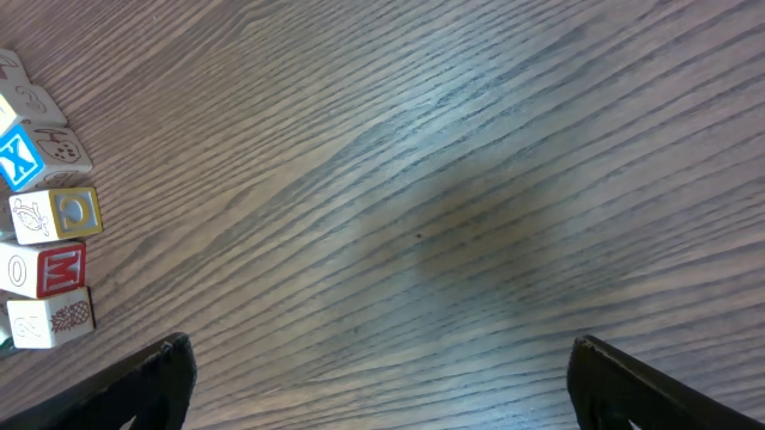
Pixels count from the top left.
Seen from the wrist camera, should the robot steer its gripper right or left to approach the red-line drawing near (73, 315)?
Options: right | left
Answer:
left
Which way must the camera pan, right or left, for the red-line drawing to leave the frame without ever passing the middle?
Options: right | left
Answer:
right
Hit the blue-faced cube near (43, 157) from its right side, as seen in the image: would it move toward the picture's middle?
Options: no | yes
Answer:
no
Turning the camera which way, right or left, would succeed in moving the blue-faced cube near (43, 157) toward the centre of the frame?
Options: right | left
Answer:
left
